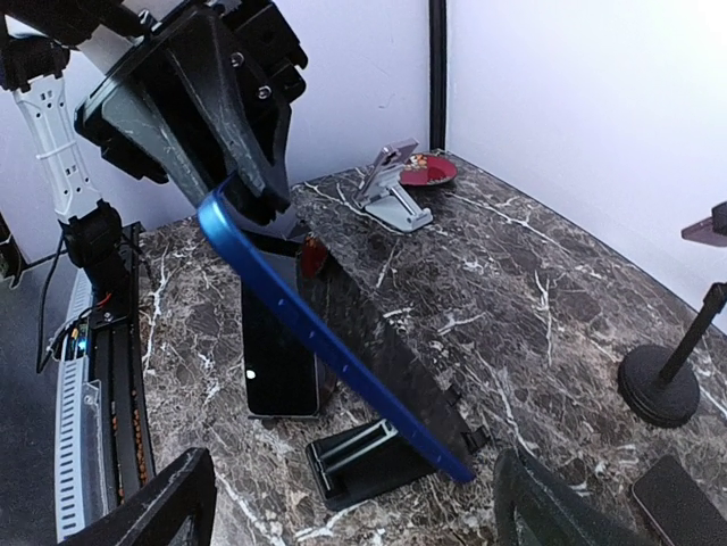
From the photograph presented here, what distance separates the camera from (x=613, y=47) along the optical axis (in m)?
0.434

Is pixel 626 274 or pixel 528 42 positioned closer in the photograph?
pixel 626 274

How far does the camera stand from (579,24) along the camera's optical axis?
0.469 meters

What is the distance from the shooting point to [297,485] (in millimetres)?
309

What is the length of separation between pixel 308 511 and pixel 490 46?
0.828 meters

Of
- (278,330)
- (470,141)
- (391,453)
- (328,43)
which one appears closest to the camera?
(391,453)

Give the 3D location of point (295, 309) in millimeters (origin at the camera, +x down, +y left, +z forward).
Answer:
(9, 15, 99)

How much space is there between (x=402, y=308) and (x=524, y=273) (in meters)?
0.190

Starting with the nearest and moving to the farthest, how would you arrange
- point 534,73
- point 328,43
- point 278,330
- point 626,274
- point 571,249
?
point 278,330 < point 626,274 < point 571,249 < point 534,73 < point 328,43

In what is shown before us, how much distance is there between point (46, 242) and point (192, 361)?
0.528 meters

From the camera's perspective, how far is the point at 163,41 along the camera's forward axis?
0.380 feet

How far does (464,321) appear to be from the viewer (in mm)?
454

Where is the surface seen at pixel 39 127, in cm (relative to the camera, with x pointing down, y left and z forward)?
(-17.6, 37.8, 34.1)

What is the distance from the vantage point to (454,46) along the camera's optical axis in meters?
0.757

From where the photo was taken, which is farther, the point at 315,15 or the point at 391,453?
the point at 315,15

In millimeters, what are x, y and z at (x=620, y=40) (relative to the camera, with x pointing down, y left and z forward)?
(-353, -406, 418)

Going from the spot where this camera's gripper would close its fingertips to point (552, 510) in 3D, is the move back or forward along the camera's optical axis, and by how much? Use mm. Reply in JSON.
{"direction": "back", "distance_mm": 33}

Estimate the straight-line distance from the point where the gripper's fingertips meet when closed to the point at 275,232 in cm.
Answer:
7.3

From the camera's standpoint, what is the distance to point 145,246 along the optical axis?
64.1cm

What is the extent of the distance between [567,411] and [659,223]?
1.187ft

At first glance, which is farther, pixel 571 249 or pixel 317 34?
pixel 317 34

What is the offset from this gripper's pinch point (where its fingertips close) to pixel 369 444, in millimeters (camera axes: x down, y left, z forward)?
(86, -14, 202)

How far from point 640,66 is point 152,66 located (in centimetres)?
62.3

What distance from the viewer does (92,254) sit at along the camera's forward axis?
1.520 ft

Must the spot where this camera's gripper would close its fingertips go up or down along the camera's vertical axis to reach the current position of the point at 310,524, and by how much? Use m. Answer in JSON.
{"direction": "down", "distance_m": 0.158}

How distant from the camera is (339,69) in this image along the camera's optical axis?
2.427 feet

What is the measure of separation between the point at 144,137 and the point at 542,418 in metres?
0.393
